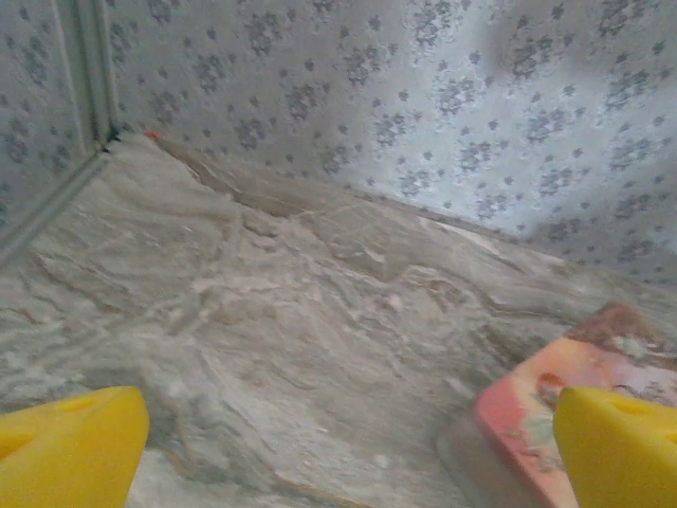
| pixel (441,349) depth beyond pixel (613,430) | 35.7 centimeters |
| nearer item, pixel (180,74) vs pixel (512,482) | pixel (512,482) |
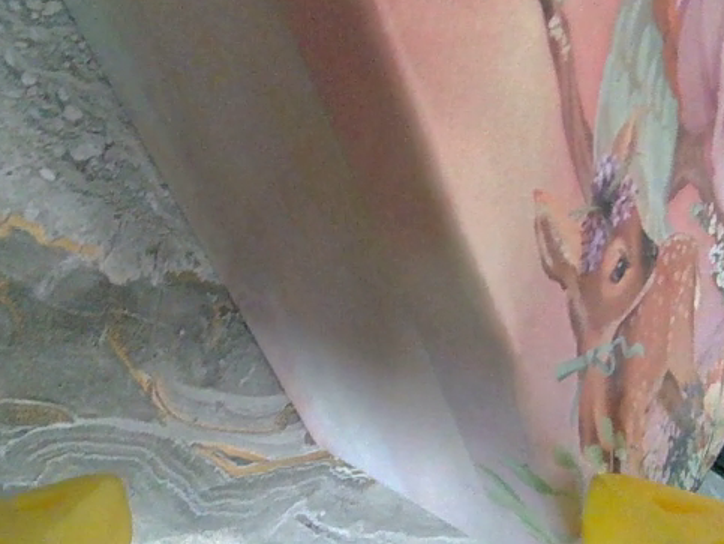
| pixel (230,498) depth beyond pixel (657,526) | 8.1 centimeters |
